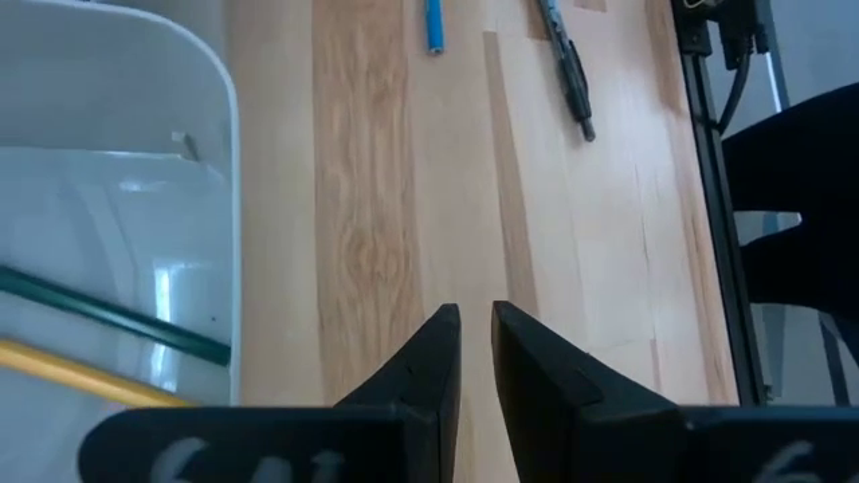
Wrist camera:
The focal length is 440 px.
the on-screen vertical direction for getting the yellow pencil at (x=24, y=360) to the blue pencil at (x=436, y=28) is up
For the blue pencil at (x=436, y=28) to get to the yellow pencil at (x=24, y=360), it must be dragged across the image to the left.
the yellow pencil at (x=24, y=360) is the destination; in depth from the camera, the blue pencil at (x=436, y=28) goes closer
